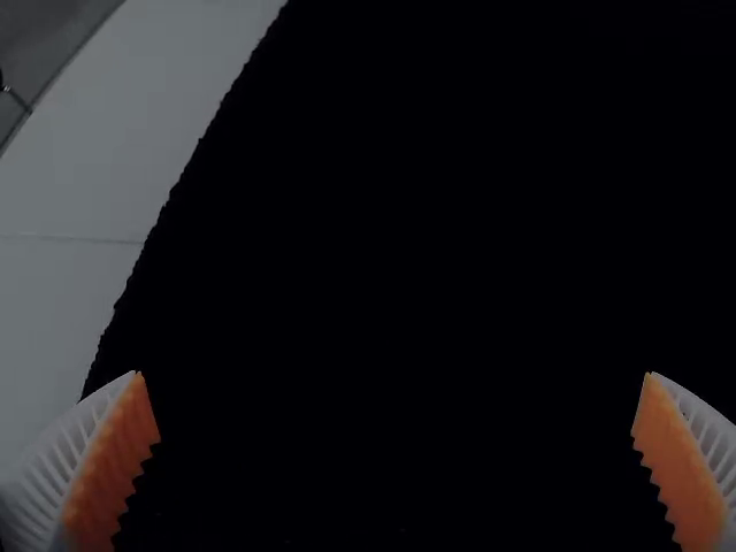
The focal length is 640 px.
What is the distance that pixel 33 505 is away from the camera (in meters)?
0.08

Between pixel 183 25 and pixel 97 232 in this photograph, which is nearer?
pixel 97 232

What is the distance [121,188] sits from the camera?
1.147ft

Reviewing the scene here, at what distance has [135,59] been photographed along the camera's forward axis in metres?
0.44

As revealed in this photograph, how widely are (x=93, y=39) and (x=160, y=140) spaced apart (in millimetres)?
222

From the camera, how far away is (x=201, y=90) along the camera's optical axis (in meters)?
0.40

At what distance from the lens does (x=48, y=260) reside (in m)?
0.32

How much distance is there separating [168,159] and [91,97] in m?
0.13

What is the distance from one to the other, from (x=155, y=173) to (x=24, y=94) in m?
2.05

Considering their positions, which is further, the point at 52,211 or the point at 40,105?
the point at 40,105

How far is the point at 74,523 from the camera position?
3.17 inches

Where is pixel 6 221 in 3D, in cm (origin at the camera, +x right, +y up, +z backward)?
(-26.5, 4.4, -34.3)

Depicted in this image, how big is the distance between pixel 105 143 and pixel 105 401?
1.089 ft

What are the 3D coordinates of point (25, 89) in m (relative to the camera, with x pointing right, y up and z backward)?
(-1.424, 0.752, -1.872)

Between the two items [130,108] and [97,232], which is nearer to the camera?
[97,232]

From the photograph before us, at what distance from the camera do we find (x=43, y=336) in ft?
0.94

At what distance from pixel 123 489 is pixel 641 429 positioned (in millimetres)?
103

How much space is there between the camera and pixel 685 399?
0.347ft

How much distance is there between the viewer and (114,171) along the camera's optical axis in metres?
0.36

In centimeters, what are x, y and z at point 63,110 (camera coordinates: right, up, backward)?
(-26.5, 13.8, -41.1)

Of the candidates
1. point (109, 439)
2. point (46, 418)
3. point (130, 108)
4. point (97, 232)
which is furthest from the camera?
point (130, 108)

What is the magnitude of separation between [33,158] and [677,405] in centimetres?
43.8

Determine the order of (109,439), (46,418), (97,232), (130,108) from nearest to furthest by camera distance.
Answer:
(109,439)
(46,418)
(97,232)
(130,108)
